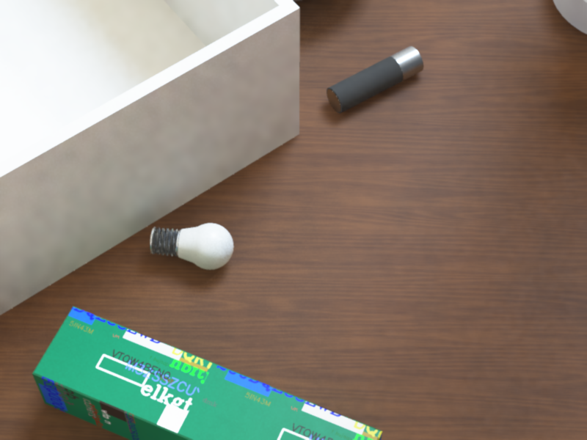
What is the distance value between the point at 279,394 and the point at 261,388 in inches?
0.41

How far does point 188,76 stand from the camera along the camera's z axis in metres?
0.672

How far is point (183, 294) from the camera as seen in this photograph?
0.731 metres

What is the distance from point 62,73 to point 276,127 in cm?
15.5

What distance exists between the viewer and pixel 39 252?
27.71 inches

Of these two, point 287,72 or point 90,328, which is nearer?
point 90,328

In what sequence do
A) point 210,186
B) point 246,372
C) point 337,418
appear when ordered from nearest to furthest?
point 337,418 → point 246,372 → point 210,186

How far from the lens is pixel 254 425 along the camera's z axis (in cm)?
64.3

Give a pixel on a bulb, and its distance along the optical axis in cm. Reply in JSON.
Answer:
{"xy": [194, 244], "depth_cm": 72.2}

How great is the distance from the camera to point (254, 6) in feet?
2.375

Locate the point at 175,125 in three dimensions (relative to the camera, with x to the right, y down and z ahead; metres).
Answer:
(-0.067, -0.053, 0.698)

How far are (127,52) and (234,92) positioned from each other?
144 millimetres

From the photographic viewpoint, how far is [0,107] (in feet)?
2.632

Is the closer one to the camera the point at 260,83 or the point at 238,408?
the point at 238,408

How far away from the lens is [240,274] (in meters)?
0.738

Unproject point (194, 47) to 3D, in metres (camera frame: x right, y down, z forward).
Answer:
(-0.066, -0.116, 0.829)

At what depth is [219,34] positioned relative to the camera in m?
0.795

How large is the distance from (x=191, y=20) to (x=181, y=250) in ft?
0.595
